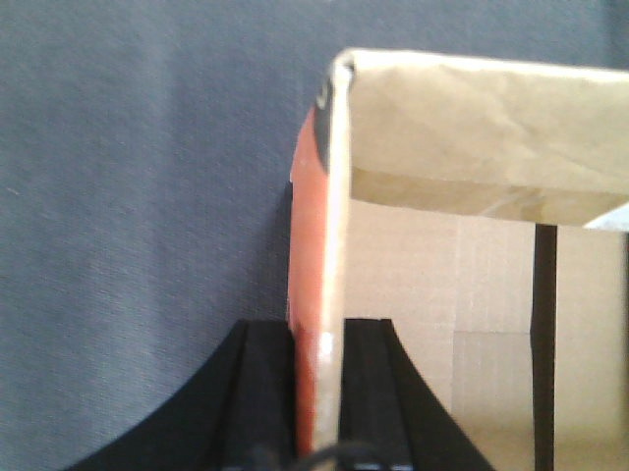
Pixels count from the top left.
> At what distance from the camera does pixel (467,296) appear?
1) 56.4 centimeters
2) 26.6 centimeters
2)
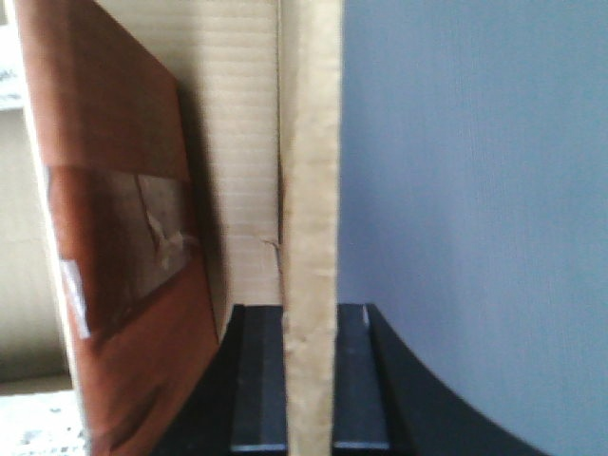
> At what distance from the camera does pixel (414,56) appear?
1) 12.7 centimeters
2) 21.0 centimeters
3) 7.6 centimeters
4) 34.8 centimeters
4)
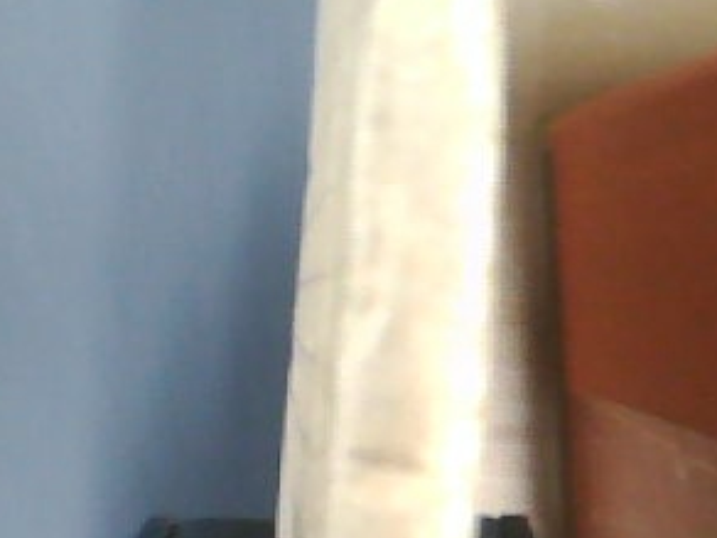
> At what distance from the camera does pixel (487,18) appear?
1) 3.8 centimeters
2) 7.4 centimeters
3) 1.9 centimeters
2)
